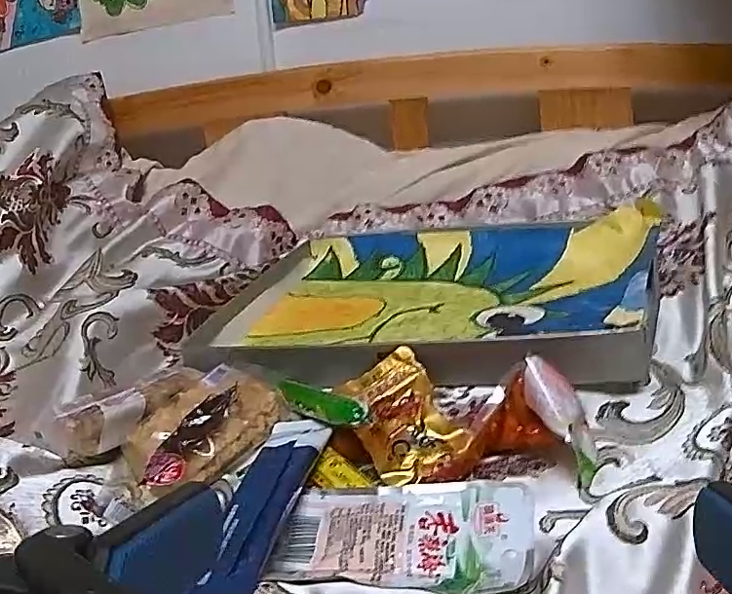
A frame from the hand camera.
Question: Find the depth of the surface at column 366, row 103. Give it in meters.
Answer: The depth is 0.915 m.

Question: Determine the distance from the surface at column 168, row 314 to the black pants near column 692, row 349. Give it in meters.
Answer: No black pants in view, so I can't say.

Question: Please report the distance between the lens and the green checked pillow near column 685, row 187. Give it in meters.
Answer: I can't tell, because I don't see any green checked pillow.

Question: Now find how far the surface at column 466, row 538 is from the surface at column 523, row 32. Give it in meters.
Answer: Best guess: 0.741 m.

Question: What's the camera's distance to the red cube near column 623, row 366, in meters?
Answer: The camera can't see the red cube from here.

